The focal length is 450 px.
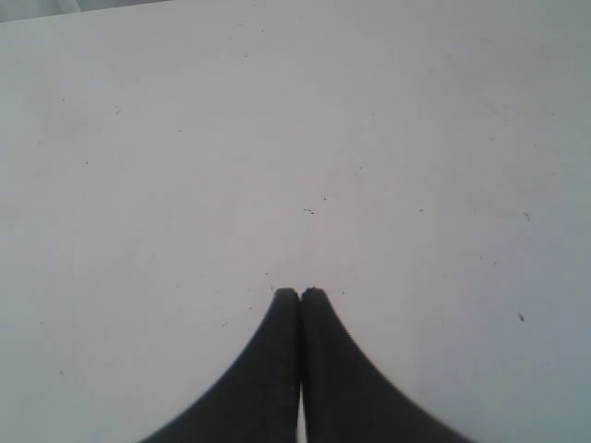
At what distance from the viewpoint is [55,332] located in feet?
0.88

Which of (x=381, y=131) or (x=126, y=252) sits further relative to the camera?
(x=381, y=131)

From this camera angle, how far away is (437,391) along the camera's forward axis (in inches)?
8.50

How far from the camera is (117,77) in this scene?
0.51 meters

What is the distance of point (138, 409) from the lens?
0.746ft

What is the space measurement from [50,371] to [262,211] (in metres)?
0.16

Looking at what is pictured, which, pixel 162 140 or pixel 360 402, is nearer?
pixel 360 402

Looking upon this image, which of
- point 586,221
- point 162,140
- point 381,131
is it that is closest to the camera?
point 586,221

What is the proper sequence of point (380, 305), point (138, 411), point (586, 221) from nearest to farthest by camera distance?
point (138, 411), point (380, 305), point (586, 221)

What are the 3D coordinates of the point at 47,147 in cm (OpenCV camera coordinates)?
(-22.5, -4.9, 42.0)

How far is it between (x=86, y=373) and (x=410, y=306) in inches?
7.03

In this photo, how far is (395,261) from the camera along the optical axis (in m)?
0.28

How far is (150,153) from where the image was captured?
39.2cm

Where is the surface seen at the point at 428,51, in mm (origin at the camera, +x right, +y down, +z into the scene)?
(136, -151, 460)

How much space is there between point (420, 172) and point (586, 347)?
5.92 inches

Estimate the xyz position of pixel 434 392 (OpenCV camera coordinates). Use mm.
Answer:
(66, 90, 216)

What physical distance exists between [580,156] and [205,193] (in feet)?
0.89

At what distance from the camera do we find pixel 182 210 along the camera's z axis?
33.3 cm

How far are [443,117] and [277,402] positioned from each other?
13.62 inches

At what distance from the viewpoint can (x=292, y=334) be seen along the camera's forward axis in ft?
0.30

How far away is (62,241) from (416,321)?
0.25 metres

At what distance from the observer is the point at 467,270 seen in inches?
10.41

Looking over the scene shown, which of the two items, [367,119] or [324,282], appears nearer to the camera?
[324,282]
